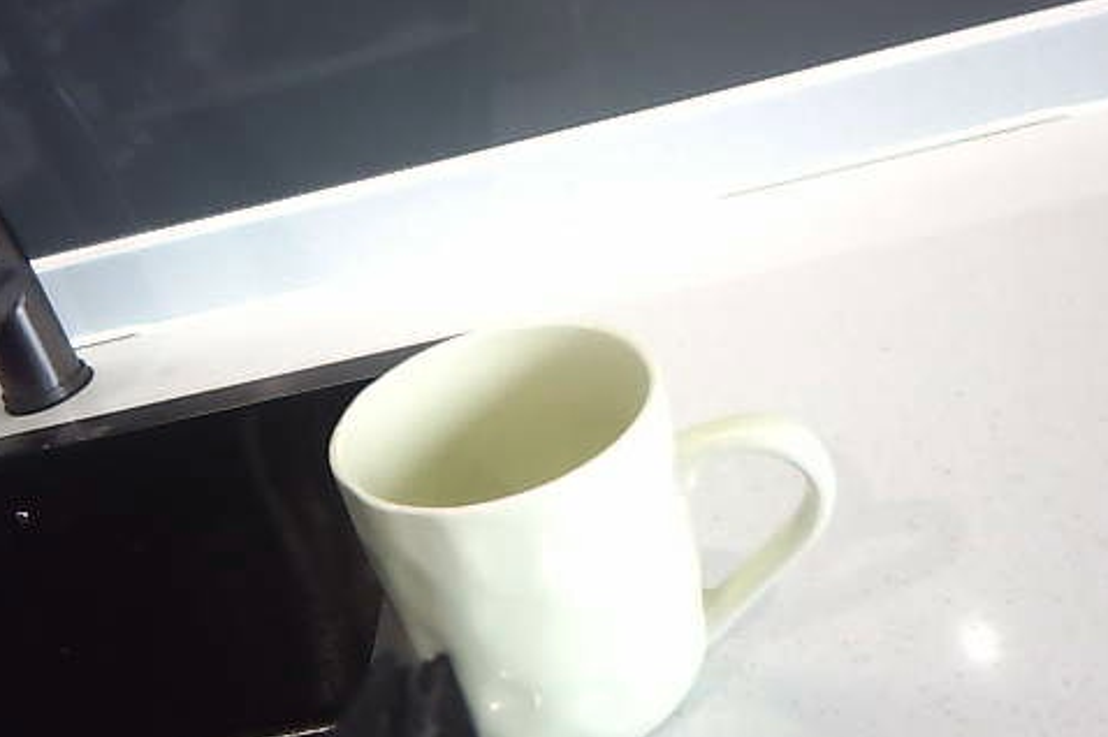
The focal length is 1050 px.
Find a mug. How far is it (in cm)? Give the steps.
Pixel: (508, 466)
Endpoints: (387, 374), (708, 640)
Size in pixels = √((708 - 387)² + (640 - 374)²) = 417 px
Actual size ≈ 11.4 cm
Distance = focal length × actual size / size in pixels = 1050 × 11.4 / 417 = 28.7 cm
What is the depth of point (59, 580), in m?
0.464
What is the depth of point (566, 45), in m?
0.583
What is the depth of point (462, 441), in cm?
31.1
